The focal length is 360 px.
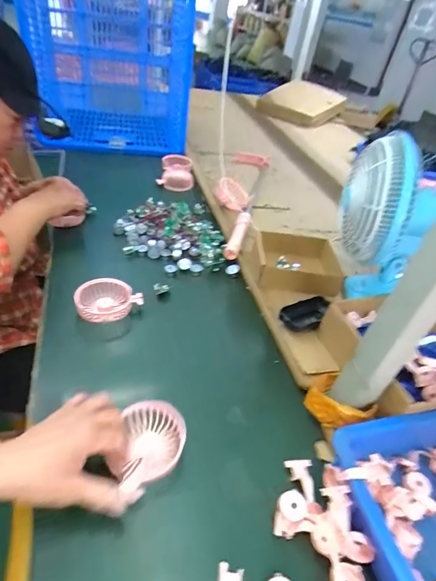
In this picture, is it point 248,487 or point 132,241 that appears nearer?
point 248,487

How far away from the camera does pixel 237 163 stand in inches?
46.26

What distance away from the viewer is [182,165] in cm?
110.2

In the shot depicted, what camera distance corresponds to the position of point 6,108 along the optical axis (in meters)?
0.663

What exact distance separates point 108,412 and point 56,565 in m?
0.147

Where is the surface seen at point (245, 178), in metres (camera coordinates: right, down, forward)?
(0.085, -0.348, 1.115)

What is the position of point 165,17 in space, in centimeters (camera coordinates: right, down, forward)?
(-18.0, -93.4, 123.3)

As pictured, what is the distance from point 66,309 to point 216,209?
0.471 m

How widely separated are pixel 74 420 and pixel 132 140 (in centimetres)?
105.0

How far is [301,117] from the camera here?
161.2 centimetres

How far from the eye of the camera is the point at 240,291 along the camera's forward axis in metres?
0.710

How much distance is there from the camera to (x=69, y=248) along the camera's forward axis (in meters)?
0.755

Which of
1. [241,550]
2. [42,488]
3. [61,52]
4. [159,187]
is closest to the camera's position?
[42,488]

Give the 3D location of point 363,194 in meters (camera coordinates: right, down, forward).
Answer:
(0.224, -0.148, 0.555)

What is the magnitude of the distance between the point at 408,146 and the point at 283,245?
1.035 feet

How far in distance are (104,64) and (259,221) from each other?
3.017 feet

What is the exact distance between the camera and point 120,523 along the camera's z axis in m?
0.399

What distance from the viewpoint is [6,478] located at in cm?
33.1

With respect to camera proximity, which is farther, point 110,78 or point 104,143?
point 110,78

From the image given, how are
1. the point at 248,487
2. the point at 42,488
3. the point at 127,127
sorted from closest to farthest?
the point at 42,488 → the point at 248,487 → the point at 127,127

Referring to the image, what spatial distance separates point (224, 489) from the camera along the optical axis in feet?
1.427

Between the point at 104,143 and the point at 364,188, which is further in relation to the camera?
the point at 104,143

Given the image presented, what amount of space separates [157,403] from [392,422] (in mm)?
291
